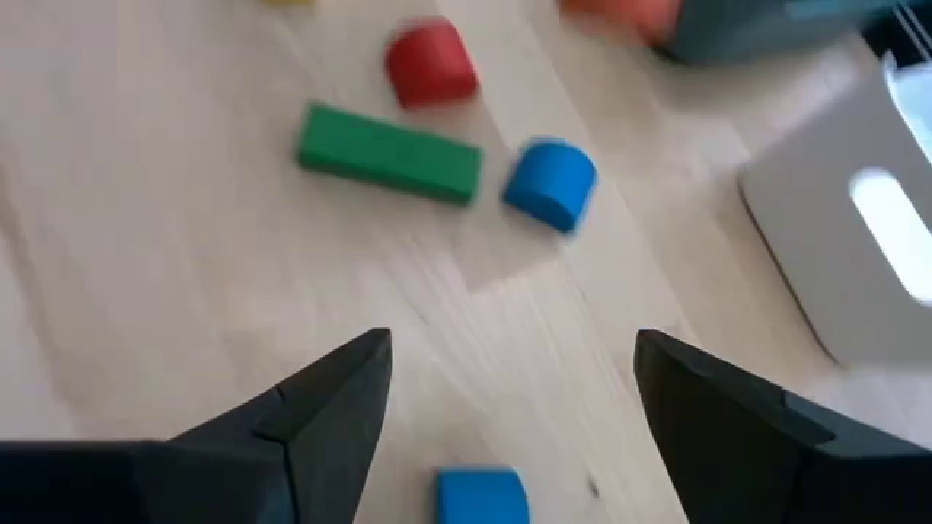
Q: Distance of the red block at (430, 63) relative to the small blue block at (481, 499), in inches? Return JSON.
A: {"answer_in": 7}
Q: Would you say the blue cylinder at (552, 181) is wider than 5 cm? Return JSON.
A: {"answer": false}
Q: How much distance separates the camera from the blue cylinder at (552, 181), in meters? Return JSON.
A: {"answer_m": 0.20}
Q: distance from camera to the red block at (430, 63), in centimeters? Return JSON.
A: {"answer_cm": 20}
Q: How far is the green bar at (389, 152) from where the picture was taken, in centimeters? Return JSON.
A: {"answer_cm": 19}
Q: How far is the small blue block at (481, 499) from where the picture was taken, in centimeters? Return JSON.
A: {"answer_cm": 16}
